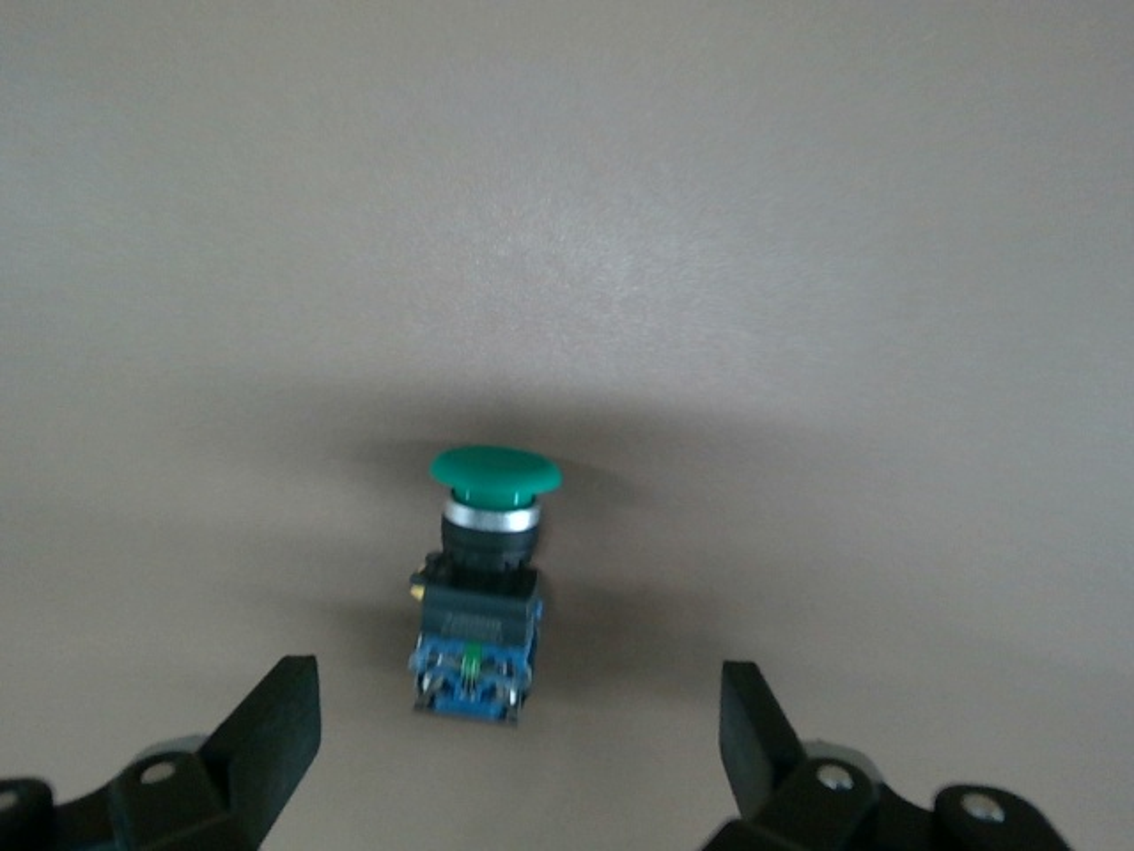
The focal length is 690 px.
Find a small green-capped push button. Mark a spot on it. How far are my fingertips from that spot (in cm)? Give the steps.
Where the fingertips would meet: pixel (526, 678), depth ≈ 16.4 cm
Small green-capped push button: pixel (489, 477), depth ≈ 19.8 cm
Forward = object depth − fingertip depth = 19.8 − 16.4 = 3.4 cm
Right of the fingertips ≈ -1.3 cm
Down from the fingertips ≈ -4.5 cm
Distance = √(forward² + right² + down²) = √(3.4² + (-1.3)² + (-4.5)²) = 5.8 cm
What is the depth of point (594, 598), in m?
0.229
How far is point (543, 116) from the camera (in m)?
0.212
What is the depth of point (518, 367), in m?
0.221
